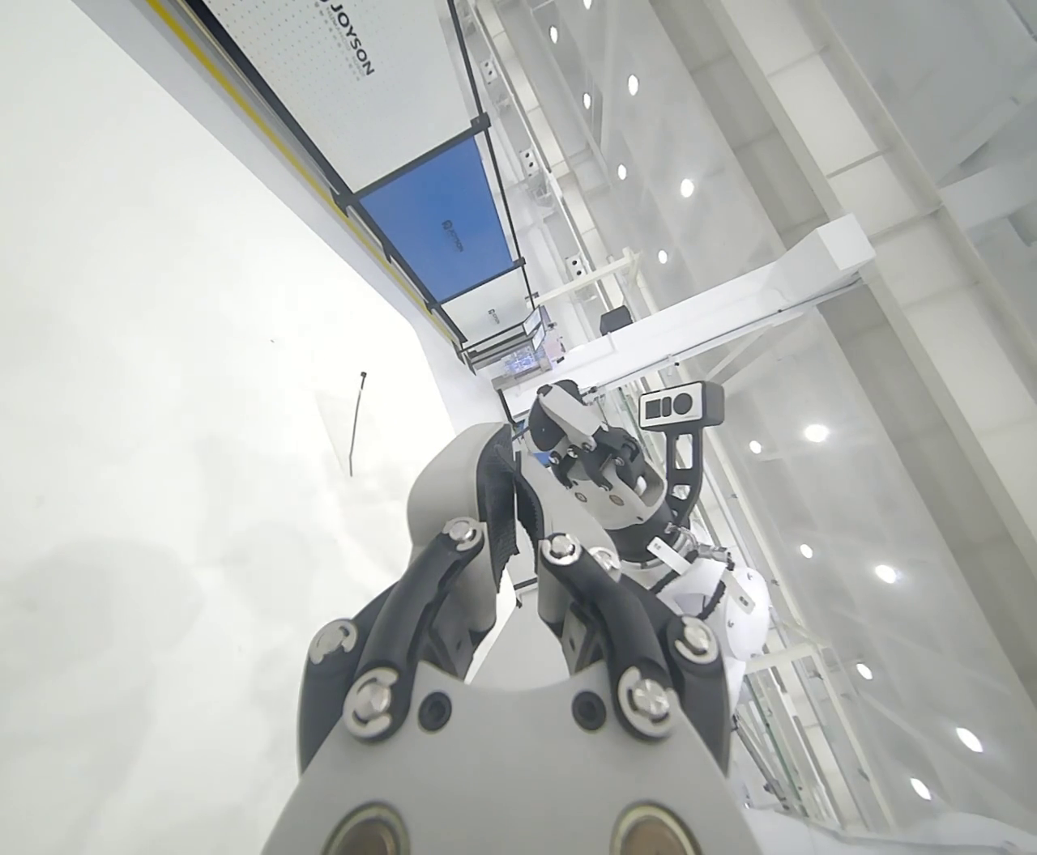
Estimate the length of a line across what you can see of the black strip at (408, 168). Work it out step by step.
Physical size: about 79.6 cm
Edge pixels: (360, 199), (487, 119)
Apparent size = sqrt((487 - 360)^2 + (199 - 119)^2) = 150 px
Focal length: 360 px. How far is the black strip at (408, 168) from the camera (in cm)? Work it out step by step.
Depth = focal length * physical size / apparent size = 360 * 79.6 / 150 = 191.0 cm
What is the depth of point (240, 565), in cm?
21.0
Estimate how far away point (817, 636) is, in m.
4.18
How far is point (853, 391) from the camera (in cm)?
284.5
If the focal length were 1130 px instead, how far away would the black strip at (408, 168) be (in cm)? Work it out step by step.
Depth = focal length * physical size / apparent size = 1130 * 79.6 / 150 = 599.7 cm
